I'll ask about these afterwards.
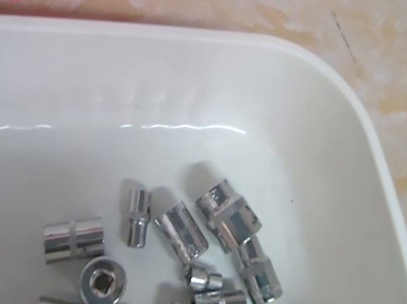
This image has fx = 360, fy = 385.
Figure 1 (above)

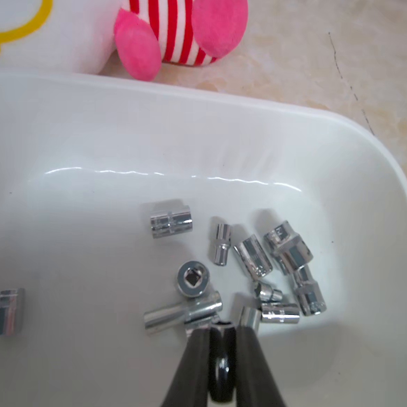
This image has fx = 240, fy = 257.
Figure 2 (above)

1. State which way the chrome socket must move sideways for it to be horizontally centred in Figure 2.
Left.
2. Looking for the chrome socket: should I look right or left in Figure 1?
Left.
